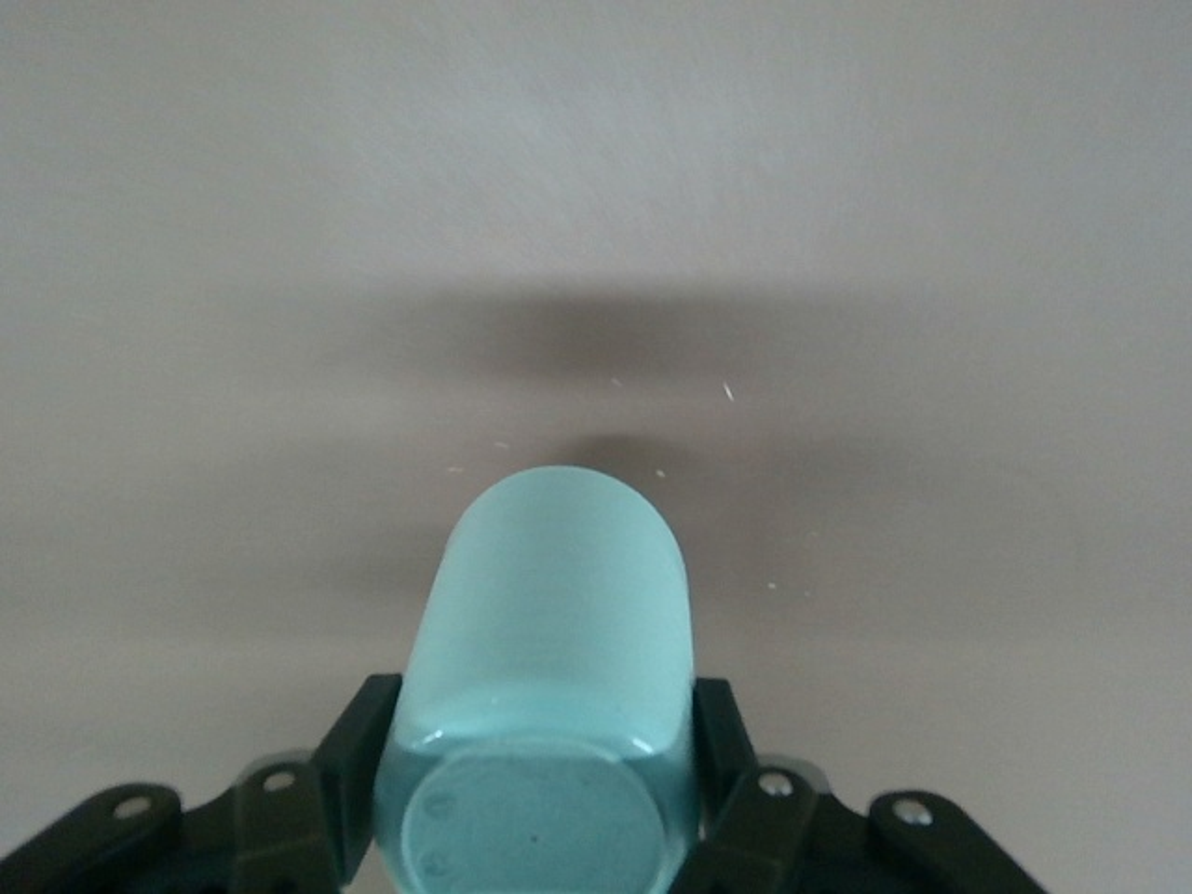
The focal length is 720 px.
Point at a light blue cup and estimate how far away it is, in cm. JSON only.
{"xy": [535, 772], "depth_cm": 11.6}
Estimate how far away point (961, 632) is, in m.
0.28
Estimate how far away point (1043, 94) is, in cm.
22.8
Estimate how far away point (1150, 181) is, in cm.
23.6
